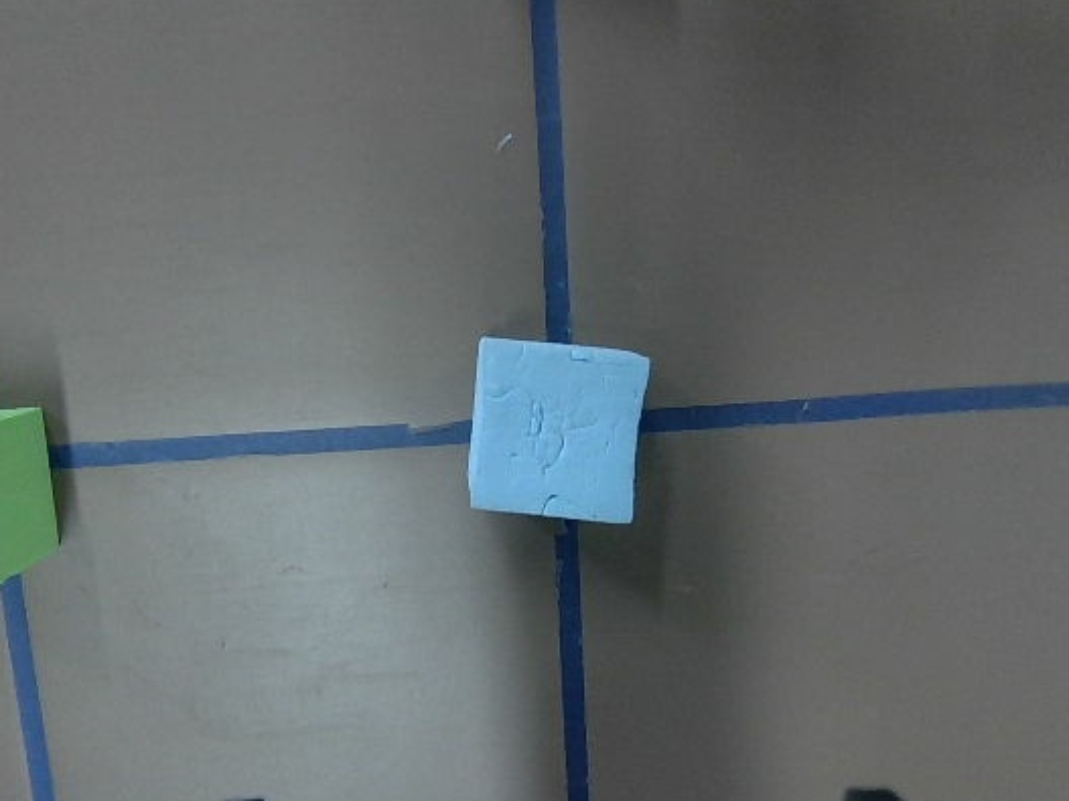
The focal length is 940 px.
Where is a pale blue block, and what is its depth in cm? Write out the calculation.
Location: (558, 408)
Endpoints: (549, 516), (565, 345)
Span in pixels = √((565 - 549)² + (516 - 345)²) = 172 px
Actual span ≈ 6.1 cm
Depth = focal length × actual span / span in pixels = 940 × 6.1 / 172 = 33.3 cm
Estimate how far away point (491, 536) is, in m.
0.401
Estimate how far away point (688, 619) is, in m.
0.408
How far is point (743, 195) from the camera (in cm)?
37.4
